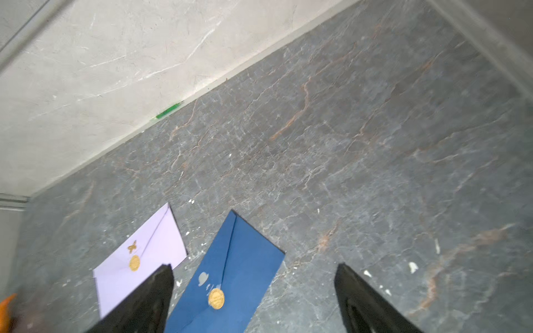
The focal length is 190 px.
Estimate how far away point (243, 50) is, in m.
0.366
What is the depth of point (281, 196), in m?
0.286
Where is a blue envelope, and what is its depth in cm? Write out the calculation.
Pixel: (239, 265)
Endpoints: (196, 270), (258, 306)
Size in the image = √((258 - 196)² + (306 - 270)²) = 72 px
Real size ≈ 11.1 cm
Depth = focal length × real size / size in the image = 190 × 11.1 / 72 = 29.3 cm
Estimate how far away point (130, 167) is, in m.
0.439
